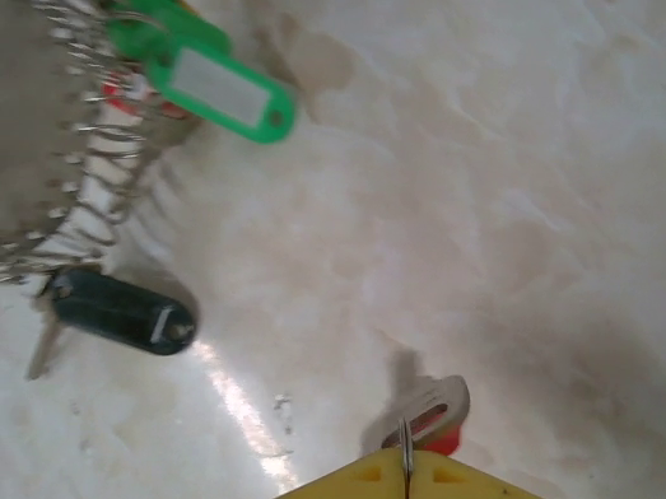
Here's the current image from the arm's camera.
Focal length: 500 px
is the green tag at x=192, y=73 thinner than 5 centimetres across

yep

How far is the green tag at x=192, y=73 from where the picture was taken?

16.1 centimetres

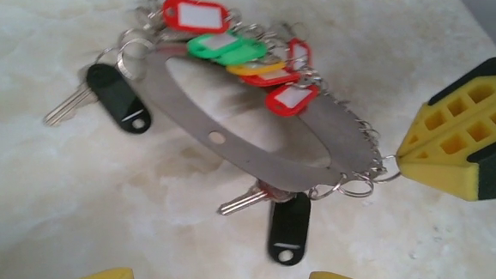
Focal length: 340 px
How far is the red tag at x=281, y=76 from where the picture was taken?

21.9 centimetres

